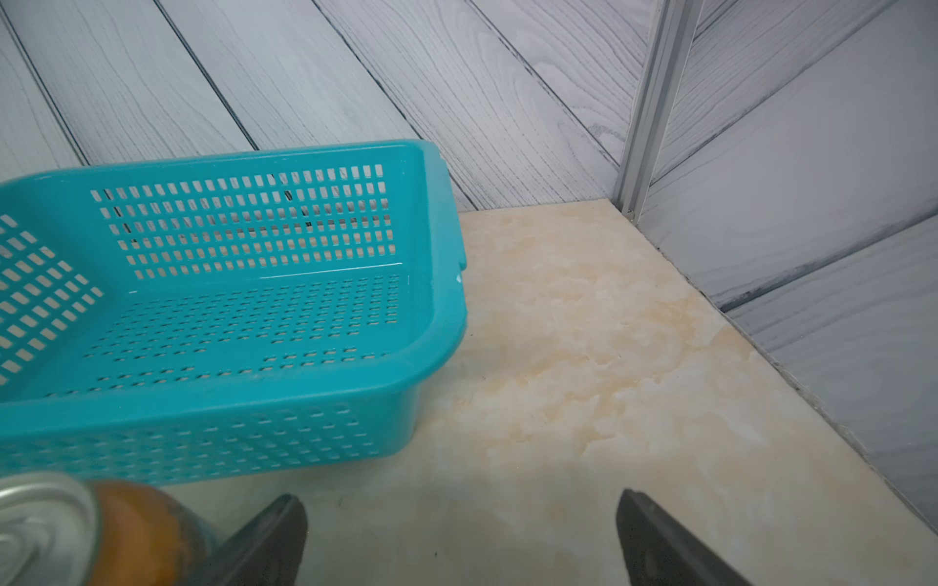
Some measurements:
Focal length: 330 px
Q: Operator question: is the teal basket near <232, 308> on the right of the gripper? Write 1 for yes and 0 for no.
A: 0
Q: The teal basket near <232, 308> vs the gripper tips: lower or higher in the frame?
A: higher
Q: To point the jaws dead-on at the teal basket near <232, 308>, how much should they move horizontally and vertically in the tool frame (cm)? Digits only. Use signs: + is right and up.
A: -20.5, -3.9
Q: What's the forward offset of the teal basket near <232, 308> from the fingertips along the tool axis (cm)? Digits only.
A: 19.6
